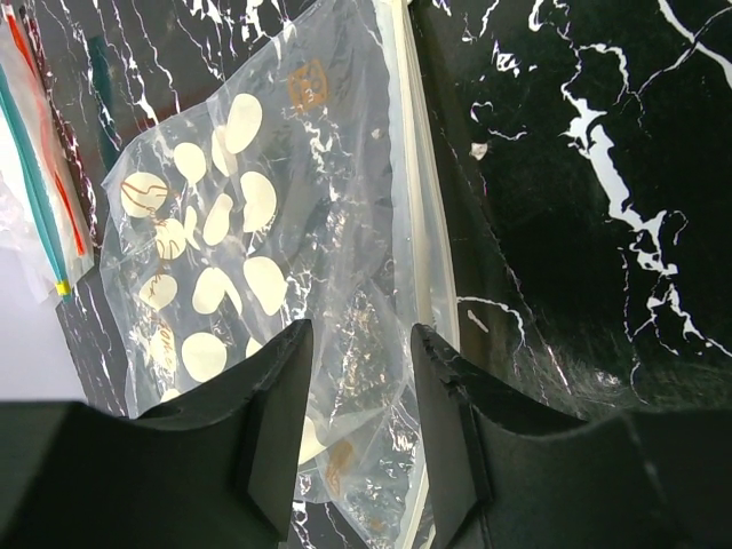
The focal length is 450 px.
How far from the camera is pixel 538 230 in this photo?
154mm

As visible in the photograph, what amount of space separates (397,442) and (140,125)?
291 mm

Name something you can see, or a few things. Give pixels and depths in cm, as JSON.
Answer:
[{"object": "dotted zip-top bag", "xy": [230, 263], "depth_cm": 25.2}]

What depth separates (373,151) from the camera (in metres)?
0.19

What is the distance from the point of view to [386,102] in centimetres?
18.3

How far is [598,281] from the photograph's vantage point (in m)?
0.14

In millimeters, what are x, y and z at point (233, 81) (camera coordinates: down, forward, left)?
(-109, 246, 74)

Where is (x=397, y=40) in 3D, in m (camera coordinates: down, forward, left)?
(-0.089, 0.165, -0.011)

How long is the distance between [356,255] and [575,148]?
0.10 meters

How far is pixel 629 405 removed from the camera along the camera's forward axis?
0.14 metres

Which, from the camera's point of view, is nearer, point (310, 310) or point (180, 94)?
point (310, 310)

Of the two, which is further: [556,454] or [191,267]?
[191,267]

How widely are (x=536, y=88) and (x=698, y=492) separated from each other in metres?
0.14

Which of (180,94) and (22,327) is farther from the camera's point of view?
(22,327)

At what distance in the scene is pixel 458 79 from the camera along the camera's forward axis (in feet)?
0.53

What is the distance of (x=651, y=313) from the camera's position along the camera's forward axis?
136 mm

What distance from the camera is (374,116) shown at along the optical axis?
188mm

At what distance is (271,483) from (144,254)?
0.827 ft
